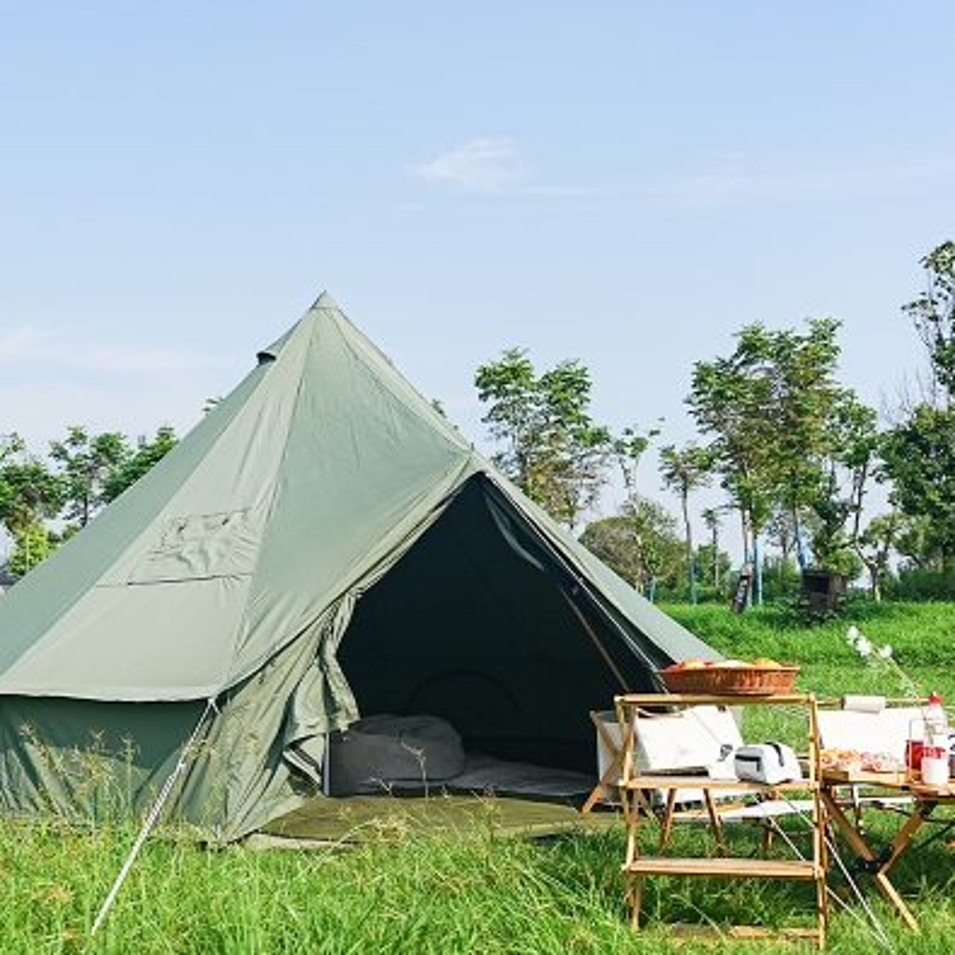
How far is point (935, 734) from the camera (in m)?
4.055
